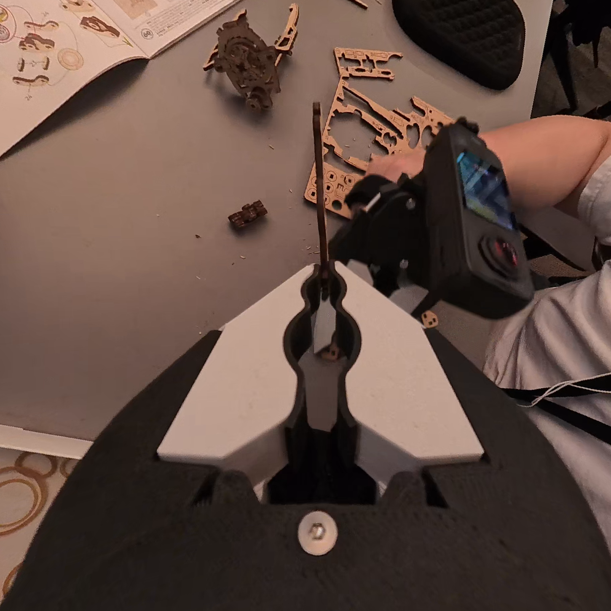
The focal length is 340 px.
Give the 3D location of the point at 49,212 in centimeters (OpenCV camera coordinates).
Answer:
(-17.8, -6.6, 24.8)

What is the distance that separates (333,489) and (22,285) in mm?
269

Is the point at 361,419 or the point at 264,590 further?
the point at 361,419

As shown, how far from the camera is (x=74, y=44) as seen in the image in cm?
24.4

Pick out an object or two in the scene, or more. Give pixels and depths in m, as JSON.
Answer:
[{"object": "thin dark wooden strip", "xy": [318, 177], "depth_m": 0.133}, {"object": "grey table", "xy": [120, 264], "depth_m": 0.259}, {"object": "open instruction booklet", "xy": [54, 1], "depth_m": 0.243}, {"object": "light cut-out wooden sheet", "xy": [361, 111], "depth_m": 0.329}, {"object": "partly built dark model", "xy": [247, 62], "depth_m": 0.258}]

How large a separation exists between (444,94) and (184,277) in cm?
35.1

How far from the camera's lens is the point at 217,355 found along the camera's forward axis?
90mm

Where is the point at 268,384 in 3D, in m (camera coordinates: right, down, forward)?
(-0.008, 0.018, 0.081)

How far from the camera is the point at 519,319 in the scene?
0.453 metres

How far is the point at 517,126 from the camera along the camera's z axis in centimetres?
34.5

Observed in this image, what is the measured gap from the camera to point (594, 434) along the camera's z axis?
0.291 metres

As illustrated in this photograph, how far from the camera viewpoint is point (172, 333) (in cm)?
26.7

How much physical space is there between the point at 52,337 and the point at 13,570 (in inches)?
5.58

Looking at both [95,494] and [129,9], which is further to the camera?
[129,9]

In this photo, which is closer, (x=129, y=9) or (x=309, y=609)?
(x=309, y=609)

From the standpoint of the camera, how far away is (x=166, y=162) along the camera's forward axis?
275mm

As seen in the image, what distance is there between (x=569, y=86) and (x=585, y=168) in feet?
4.984

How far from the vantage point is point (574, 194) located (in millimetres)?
358
